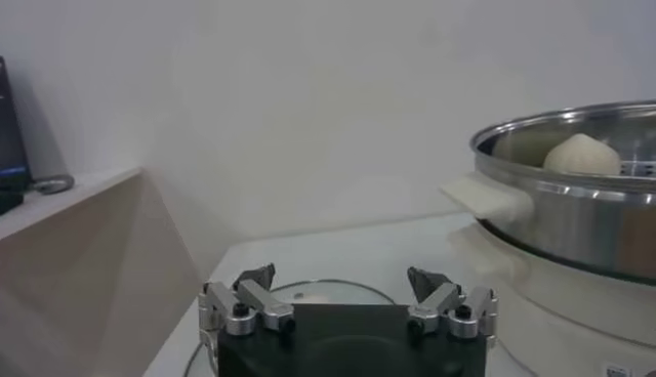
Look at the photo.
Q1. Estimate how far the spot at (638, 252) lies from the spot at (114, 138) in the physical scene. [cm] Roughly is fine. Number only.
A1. 84

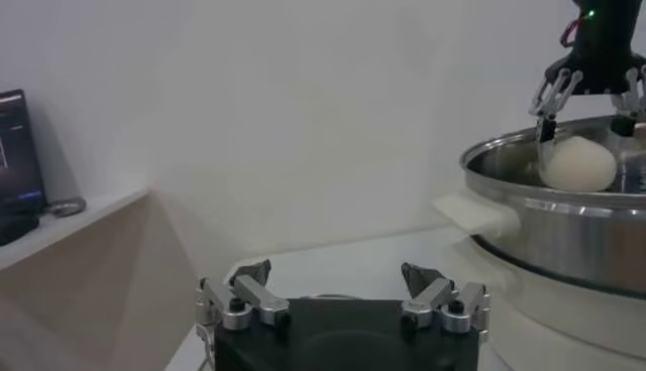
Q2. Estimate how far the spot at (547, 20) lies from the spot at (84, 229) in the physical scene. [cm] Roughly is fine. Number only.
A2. 107

